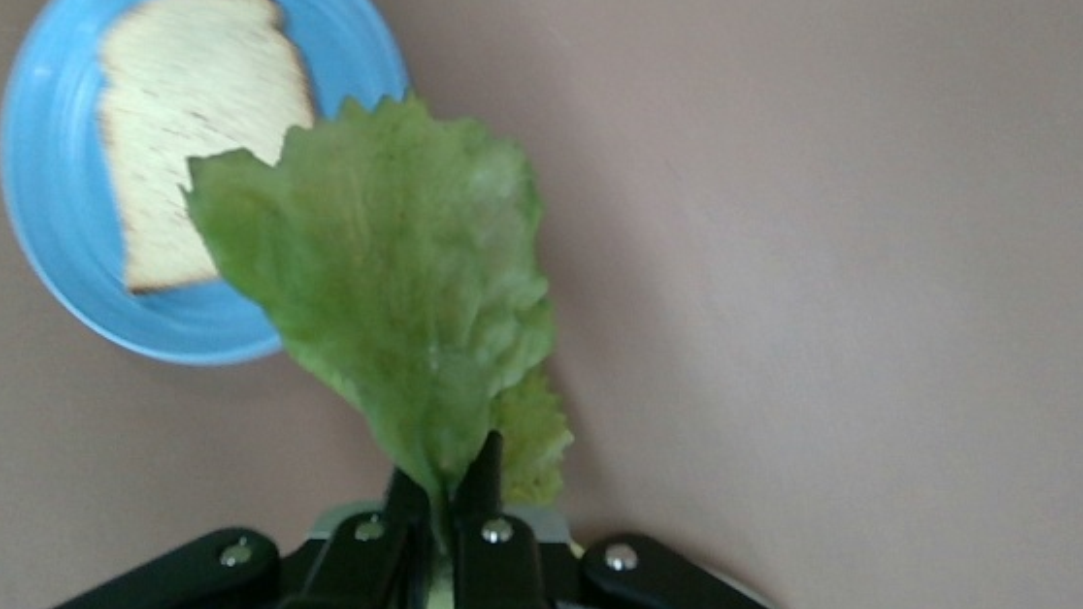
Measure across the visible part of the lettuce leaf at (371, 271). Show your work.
Physical size ~ 7.5 cm
Edge pixels: (351, 101), (395, 463)
Apparent size = sqrt((395 - 351)**2 + (463 - 101)**2) = 365 px
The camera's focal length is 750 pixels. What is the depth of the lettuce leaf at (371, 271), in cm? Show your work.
Depth = focal length * physical size / apparent size = 750 * 7.5 / 365 = 15.4 cm
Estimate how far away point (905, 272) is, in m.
0.31
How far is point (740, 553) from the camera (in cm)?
31.8
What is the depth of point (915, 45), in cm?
31.5
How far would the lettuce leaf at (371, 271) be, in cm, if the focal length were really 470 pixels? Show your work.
Depth = focal length * physical size / apparent size = 470 * 7.5 / 365 = 9.7 cm
